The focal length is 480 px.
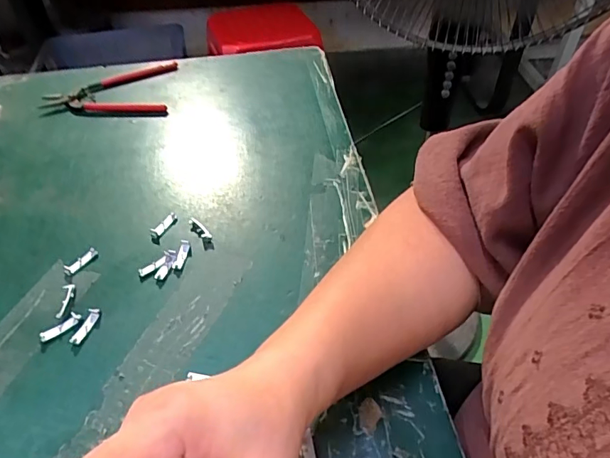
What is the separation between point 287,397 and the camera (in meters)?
0.215

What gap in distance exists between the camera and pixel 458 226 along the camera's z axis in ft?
0.975

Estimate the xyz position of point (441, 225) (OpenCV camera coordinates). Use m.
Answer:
(0.087, -0.002, 0.304)

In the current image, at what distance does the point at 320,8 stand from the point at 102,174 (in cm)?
192.0

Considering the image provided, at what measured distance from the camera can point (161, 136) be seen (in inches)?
20.27

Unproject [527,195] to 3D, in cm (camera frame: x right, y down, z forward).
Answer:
(11.9, -1.8, 25.6)

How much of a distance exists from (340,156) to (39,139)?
325 mm

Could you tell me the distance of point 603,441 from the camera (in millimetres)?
175

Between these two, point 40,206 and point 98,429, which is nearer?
point 98,429

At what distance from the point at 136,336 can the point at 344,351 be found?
0.561 ft

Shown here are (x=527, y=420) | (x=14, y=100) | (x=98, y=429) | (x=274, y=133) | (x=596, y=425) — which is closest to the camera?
(x=596, y=425)

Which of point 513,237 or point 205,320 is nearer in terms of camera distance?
point 513,237

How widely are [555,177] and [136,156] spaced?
0.397 m

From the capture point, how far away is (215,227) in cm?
41.5

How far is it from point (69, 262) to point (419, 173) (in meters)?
0.288

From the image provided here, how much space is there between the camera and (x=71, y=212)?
1.427 ft

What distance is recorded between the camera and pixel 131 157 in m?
0.493

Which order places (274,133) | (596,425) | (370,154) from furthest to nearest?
(370,154) → (274,133) → (596,425)

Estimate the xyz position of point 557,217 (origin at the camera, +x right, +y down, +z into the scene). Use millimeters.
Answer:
(123, -6, 234)

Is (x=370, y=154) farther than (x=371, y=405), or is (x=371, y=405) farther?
(x=370, y=154)

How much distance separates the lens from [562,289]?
212 millimetres

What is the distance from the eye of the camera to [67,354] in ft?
1.091

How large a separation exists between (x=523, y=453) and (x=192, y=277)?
25.8 cm
